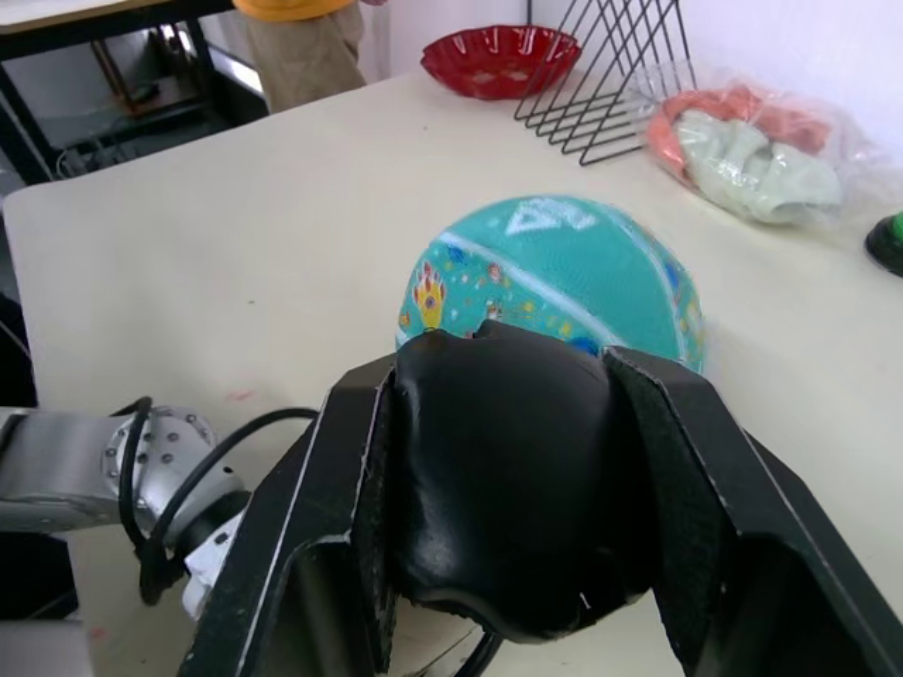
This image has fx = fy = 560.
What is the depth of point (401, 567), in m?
0.068
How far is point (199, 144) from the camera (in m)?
0.776
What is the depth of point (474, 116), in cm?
76.1
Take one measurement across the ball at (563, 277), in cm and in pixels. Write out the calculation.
True size ≈ 15.6 cm
Opposite edges: (415, 266), (695, 288)
Apparent size = sqrt((695 - 415)^2 + (288 - 266)^2) = 281 px
